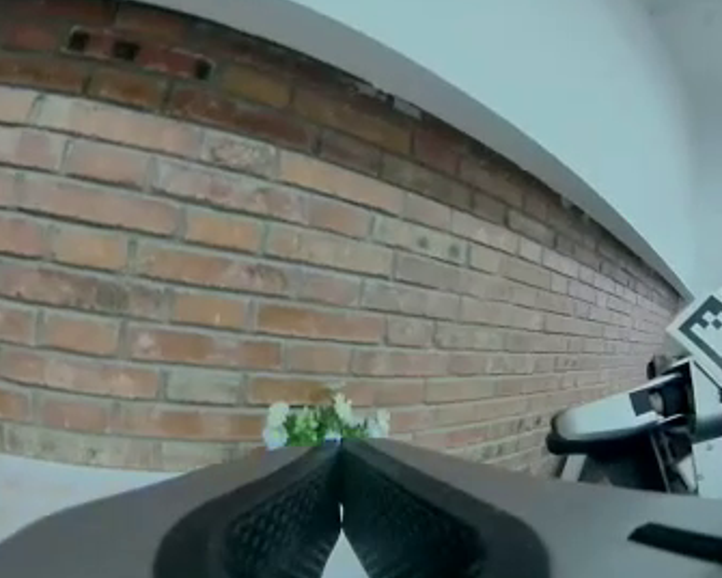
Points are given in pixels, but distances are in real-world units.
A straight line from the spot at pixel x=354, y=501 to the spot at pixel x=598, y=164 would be 96.1 cm long.
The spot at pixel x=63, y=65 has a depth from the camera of 29.2 cm.
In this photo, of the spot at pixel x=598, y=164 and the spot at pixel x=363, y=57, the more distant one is the spot at pixel x=598, y=164.
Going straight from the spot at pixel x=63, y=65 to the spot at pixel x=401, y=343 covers 72.2 cm.
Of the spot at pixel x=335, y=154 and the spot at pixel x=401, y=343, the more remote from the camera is the spot at pixel x=401, y=343.
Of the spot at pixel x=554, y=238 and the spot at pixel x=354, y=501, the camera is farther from the spot at pixel x=554, y=238.
